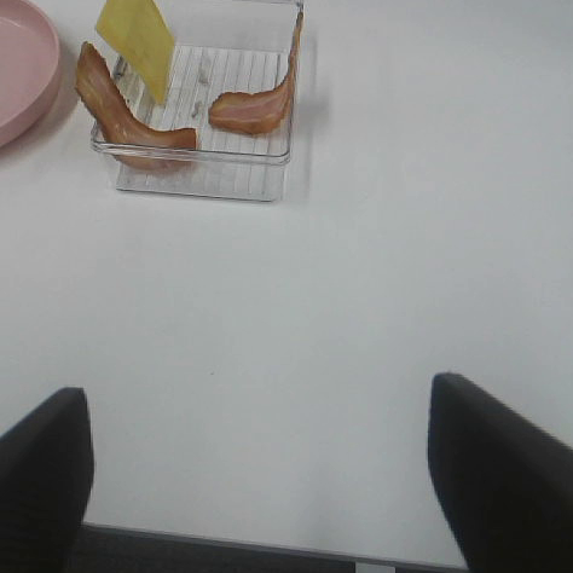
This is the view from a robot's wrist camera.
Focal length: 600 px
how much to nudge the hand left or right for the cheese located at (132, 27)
My estimate is 8.0cm left.

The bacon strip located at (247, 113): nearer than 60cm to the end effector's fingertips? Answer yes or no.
yes

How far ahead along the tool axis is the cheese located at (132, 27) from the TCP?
Approximately 38.6cm.

